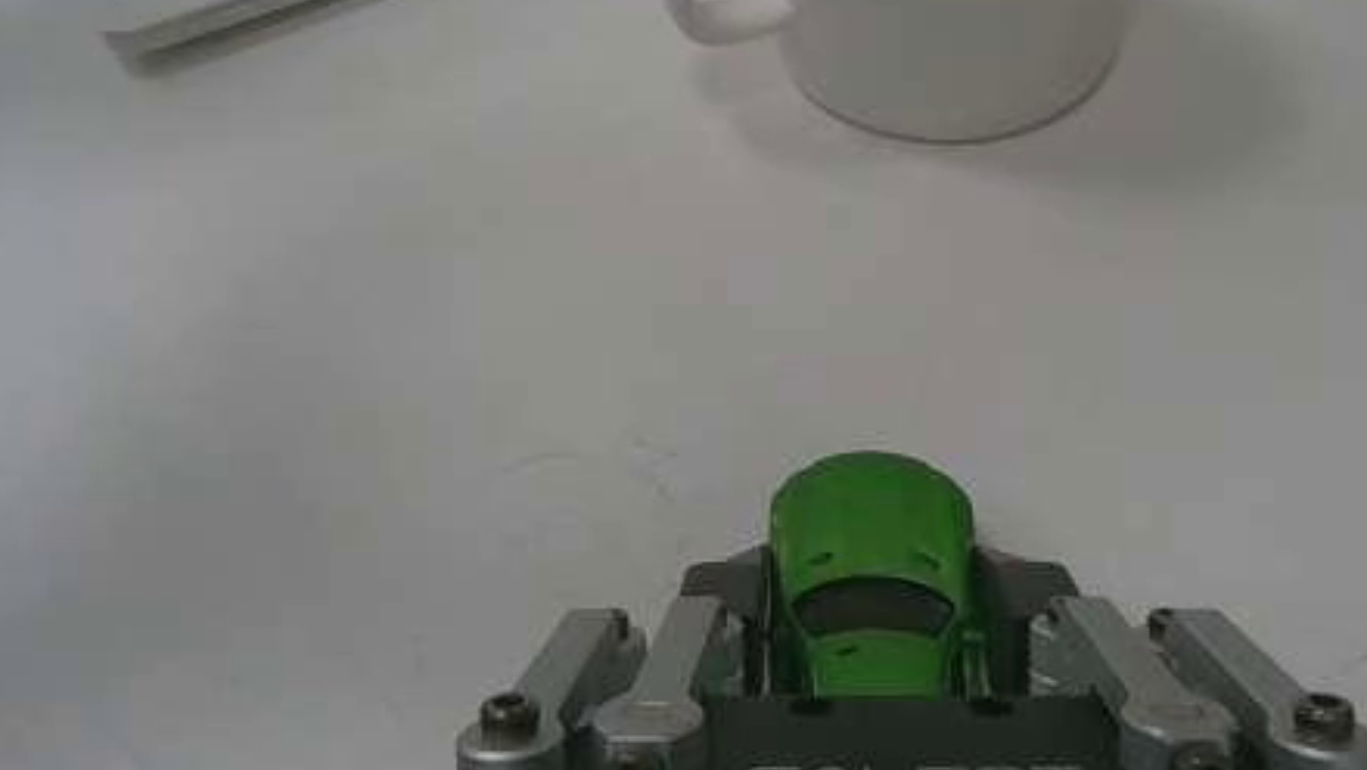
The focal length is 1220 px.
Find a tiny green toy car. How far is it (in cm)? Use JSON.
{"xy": [871, 529], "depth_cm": 20.0}
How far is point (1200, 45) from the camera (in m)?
0.33
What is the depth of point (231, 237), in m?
0.29
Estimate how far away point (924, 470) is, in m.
0.21
